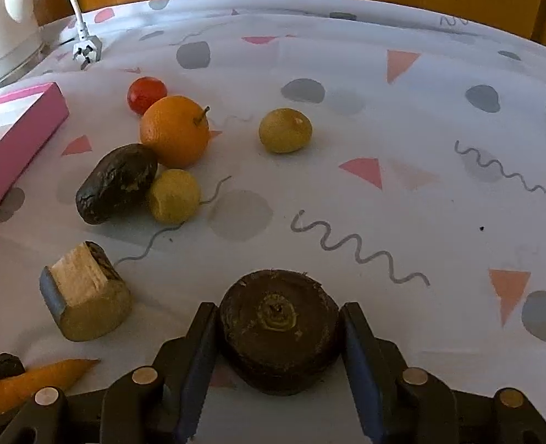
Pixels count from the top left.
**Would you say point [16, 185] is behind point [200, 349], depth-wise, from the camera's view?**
yes

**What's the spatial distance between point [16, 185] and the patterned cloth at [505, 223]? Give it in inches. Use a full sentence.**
The direct distance between point [16, 185] and the patterned cloth at [505, 223] works out to 11.7 inches.

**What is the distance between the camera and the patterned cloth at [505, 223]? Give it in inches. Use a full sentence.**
The estimated depth of the patterned cloth at [505, 223] from the camera is 5.8 inches.

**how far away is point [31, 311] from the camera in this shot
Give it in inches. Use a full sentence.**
From the lens, point [31, 311] is about 4.9 inches away.

